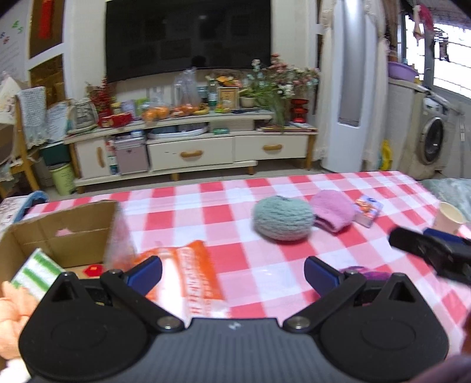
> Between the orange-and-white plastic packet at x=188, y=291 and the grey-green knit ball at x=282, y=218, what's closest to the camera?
The orange-and-white plastic packet
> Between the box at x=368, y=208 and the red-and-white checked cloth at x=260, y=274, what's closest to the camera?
The red-and-white checked cloth
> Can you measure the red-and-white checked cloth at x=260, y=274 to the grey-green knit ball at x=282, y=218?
Approx. 8 centimetres
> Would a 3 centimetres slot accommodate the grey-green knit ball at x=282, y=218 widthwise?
No
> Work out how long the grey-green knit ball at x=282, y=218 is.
Approx. 9 centimetres
